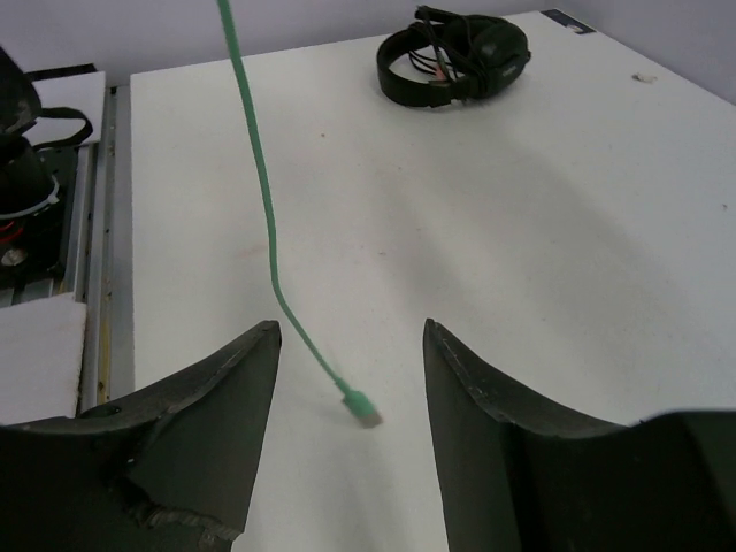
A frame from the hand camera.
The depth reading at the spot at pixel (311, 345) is 32 cm.
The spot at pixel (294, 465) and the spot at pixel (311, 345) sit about 8 cm from each other.
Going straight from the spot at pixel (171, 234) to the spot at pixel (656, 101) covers 58 cm.
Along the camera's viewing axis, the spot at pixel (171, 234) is 41 cm out.
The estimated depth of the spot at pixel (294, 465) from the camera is 27 cm.
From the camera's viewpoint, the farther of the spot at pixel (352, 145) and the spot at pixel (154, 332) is the spot at pixel (352, 145).
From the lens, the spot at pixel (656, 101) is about 55 cm away.
